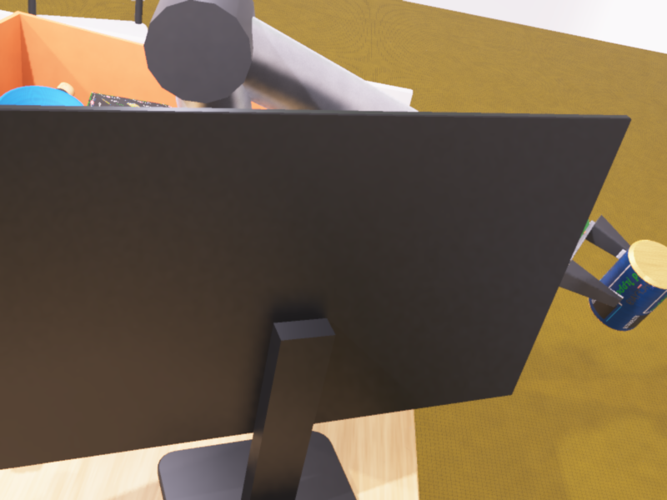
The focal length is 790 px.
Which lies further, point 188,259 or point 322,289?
point 322,289

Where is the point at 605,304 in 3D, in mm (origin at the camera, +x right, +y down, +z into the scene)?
(351, 70, 1014)

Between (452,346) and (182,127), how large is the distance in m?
0.415

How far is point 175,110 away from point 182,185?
2.57 inches

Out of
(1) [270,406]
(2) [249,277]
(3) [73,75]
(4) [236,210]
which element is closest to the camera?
(4) [236,210]

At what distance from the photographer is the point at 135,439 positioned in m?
0.781

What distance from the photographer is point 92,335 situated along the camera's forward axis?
0.686m

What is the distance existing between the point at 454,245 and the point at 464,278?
1.99 inches

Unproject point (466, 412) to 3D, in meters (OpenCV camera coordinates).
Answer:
(0.382, 0.466, 2.261)

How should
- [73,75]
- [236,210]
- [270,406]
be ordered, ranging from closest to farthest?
[236,210] < [270,406] < [73,75]

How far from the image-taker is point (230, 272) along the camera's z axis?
69.7 centimetres

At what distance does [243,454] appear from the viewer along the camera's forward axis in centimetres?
95.7

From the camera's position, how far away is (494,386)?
0.940 meters

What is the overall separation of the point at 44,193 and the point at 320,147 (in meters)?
0.219

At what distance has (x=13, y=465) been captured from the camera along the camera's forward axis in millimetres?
745

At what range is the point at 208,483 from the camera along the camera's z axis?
91.3 cm

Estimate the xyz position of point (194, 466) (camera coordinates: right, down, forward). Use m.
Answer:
(-0.164, 0.256, 0.929)

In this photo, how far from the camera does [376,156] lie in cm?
67.7

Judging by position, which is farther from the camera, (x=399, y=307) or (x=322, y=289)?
(x=399, y=307)

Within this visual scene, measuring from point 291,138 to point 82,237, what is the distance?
18.4 centimetres

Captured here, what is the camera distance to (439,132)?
686mm

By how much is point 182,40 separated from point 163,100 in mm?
727

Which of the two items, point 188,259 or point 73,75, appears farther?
point 73,75
